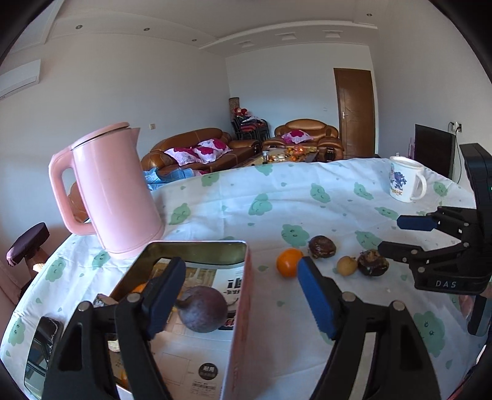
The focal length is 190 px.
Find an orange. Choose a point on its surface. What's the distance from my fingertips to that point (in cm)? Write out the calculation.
Where the fingertips would meet: at (240, 259), depth ≈ 13.1 cm
Orange: at (289, 257), depth ≈ 21.2 cm
Forward = object depth - fingertip depth = 21.2 - 13.1 = 8.1 cm
Right of the fingertips ≈ 5.8 cm
Down from the fingertips ≈ 2.1 cm
Total distance = √(forward² + right² + down²) = √(8.1² + 5.8² + 2.1²) = 10.2 cm
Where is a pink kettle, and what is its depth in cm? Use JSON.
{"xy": [105, 163], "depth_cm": 23.4}
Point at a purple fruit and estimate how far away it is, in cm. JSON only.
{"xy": [202, 307], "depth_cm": 14.8}
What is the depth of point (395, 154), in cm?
242.7
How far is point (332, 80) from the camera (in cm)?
303.5
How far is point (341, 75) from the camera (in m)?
2.880
